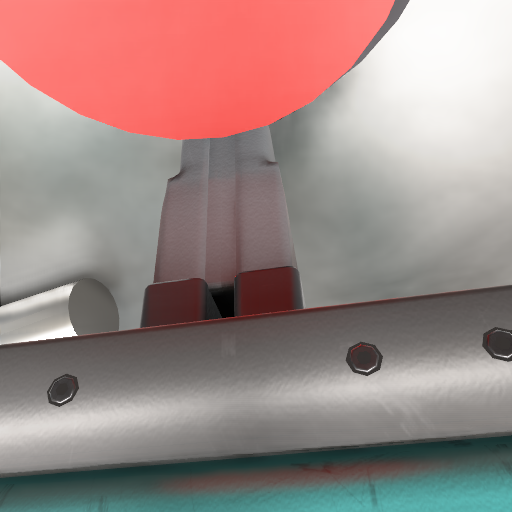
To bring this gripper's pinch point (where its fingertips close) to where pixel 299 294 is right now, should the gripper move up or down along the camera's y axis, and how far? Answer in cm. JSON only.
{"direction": "down", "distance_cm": 3.2}

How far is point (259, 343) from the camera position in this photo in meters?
0.067

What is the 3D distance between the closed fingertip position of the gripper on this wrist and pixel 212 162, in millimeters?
27

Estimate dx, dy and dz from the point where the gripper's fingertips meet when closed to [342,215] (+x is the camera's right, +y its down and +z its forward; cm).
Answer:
(3.2, 1.2, 1.8)

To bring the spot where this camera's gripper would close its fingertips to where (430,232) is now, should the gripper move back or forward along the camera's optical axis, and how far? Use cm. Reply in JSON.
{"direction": "forward", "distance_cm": 2.7}

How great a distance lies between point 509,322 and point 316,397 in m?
0.028

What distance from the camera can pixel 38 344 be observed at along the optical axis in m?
0.073

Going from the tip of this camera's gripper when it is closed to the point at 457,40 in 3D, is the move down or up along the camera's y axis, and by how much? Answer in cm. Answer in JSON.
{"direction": "up", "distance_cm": 2.2}

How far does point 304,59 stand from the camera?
0.259 ft

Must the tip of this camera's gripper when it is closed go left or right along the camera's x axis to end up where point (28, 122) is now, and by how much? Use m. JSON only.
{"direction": "left", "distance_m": 0.051}

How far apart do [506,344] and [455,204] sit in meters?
0.094

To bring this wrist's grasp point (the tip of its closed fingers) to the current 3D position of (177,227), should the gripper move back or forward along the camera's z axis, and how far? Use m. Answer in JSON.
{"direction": "back", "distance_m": 0.037}

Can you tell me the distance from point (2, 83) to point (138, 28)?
52 mm

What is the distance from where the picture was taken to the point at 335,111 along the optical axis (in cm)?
11.6

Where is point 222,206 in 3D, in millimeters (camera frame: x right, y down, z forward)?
(-7, -10, 94)

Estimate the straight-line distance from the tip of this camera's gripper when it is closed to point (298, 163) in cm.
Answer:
1.7

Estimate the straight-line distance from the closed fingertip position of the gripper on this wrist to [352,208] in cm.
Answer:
4.0

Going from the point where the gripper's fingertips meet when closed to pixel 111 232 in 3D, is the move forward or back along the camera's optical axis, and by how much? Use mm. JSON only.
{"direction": "forward", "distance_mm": 21}

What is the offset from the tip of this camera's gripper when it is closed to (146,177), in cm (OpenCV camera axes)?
(-2.6, 0.3, 0.2)

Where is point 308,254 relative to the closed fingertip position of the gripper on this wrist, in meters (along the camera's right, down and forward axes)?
(0.023, 0.025, 0.034)
